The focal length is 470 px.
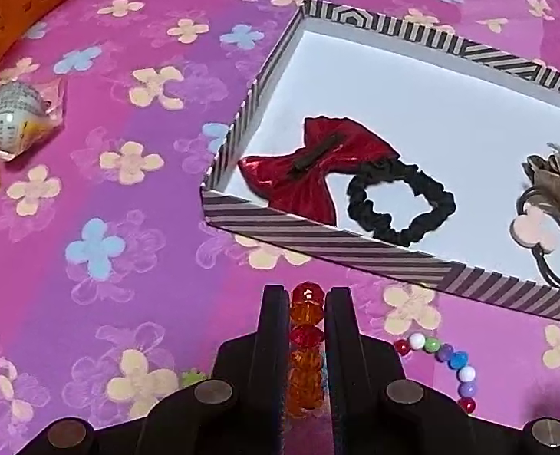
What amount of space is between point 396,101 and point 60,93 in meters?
0.266

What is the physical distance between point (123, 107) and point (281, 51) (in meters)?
0.130

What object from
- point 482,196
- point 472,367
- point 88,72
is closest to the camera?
point 472,367

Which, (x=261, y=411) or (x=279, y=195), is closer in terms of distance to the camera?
(x=261, y=411)

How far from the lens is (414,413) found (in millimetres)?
74

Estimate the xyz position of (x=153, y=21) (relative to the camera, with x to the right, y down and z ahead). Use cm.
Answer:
(-12.4, -19.6, 41.4)

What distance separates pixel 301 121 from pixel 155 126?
10.8 cm

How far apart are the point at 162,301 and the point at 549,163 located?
11.11 inches

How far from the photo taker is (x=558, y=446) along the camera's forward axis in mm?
61

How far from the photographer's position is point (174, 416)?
7.7 centimetres

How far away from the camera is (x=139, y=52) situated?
0.384 metres

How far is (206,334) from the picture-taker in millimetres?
254

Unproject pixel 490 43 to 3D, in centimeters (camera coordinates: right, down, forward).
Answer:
(21.0, -18.1, 41.2)

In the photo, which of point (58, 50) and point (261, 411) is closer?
point (261, 411)

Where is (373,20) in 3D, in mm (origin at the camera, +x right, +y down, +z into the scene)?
(81, -179, 377)

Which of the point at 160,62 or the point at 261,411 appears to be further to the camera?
the point at 160,62

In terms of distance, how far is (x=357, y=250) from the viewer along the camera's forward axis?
260 mm

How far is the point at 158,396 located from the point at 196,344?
1.43 inches

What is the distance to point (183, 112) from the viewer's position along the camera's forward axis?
1.134 feet

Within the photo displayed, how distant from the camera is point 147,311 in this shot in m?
0.259

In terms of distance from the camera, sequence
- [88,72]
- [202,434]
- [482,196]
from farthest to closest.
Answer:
[88,72] > [482,196] > [202,434]

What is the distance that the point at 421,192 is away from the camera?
12.24 inches

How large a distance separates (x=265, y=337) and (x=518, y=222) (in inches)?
10.27
